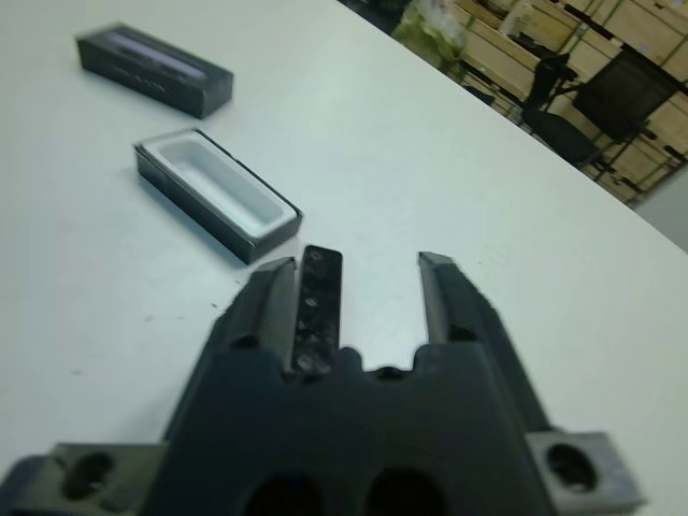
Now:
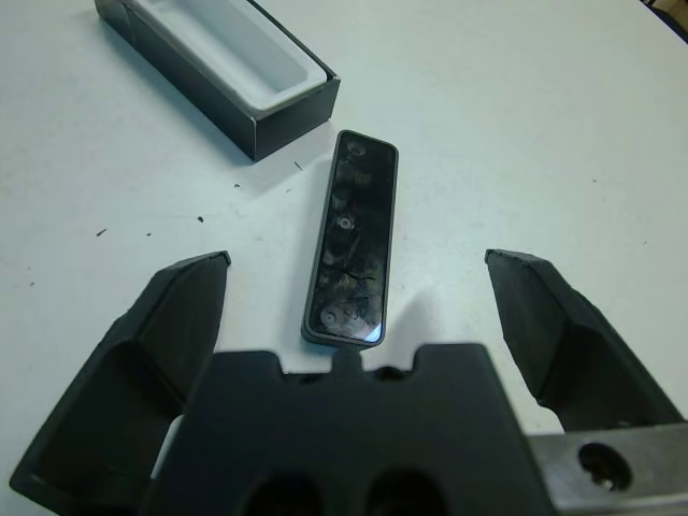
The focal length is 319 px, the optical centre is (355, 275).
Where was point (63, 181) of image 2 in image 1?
[121, 284]
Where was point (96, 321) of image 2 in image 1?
[148, 376]
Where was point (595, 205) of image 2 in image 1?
[480, 280]
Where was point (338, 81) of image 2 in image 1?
[303, 215]
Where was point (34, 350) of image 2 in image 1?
[107, 397]
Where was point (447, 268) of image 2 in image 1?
[380, 328]
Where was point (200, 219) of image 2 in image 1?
[214, 305]
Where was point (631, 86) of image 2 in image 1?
[504, 195]
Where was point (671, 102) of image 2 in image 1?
[536, 202]
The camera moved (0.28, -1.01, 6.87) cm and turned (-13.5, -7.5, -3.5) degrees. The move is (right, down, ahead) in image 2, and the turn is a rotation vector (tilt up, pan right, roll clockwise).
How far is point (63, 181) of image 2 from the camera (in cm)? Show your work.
In image 1: (121, 284)
Lens distortion: small
Corrected for the turn = (121, 284) rotated by (13.5, 7.5, 3.5) degrees = (177, 198)
Disparity in x = 177 - 63 = 114 px
Pixels from centre = 177 - 355 = -178 px
Depth = (focal length × move right - pixels from centre × move ahead) / disparity = (319 × 0.28 - (-178) × 6.87) / 114 = (89.32 - (-1222.86)) / 114 = 1312.18 / 114 = 11.5 cm
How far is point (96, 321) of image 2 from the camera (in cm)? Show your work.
In image 1: (148, 376)
Lens distortion: small
Corrected for the turn = (148, 376) rotated by (13.5, 7.5, 3.5) degrees = (207, 283)
Disparity in x = 207 - 96 = 111 px
Pixels from centre = 207 - 355 = -148 px
Depth = (focal length × move right - pixels from centre × move ahead) / disparity = (319 × 0.28 - (-148) × 6.87) / 111 = (89.32 - (-1016.76)) / 111 = 1106.08 / 111 = 10.0 cm
